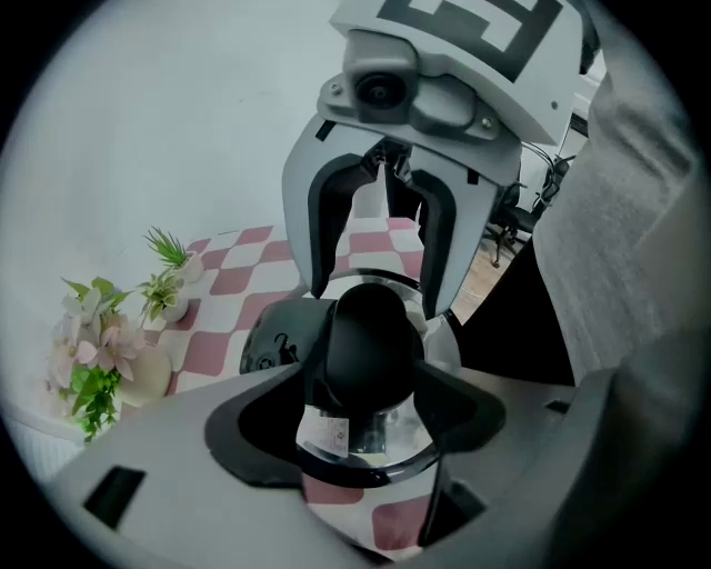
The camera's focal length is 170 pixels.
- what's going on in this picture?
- a fisheye view from a gripper shows its jaws around a dark object, with another white and black gripper facing it and some potted plants off to the left.
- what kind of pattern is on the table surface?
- it has a pink and white checkered pattern.
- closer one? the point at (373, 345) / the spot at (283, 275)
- Should be the point at (373, 345).
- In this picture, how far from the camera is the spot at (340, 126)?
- It's 0.080 m away.
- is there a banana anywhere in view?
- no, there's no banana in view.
